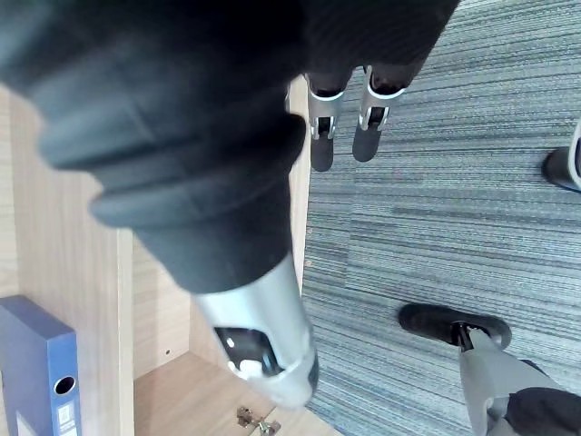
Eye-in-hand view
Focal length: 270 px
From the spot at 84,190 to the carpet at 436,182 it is twenty-three inches.
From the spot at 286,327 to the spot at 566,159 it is twenty-four inches.
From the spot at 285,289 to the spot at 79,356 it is nineteen inches.
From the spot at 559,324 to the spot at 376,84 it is twenty-four inches.
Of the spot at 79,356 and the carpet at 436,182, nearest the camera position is the spot at 79,356.
